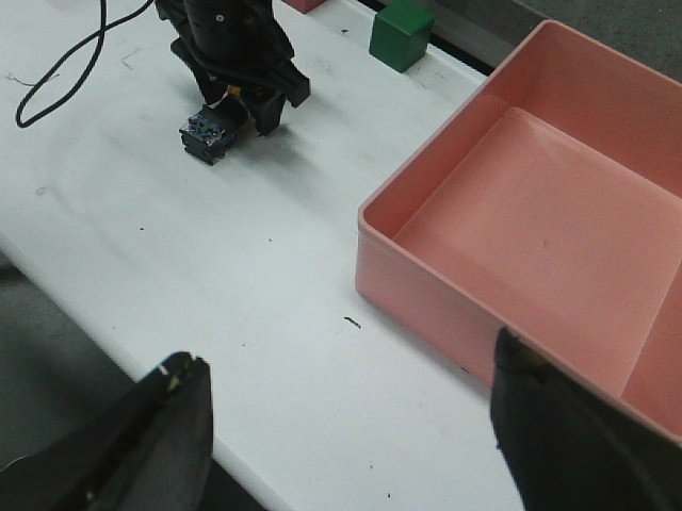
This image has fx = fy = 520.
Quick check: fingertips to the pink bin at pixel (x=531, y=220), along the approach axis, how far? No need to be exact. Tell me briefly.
37 cm.
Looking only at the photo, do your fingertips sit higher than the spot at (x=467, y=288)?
No.
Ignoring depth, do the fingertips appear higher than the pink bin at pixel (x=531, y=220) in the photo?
No.
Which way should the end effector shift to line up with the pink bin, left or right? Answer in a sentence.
I'd say right.
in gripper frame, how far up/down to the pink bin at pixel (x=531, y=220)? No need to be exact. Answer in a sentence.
Go 8 cm down.
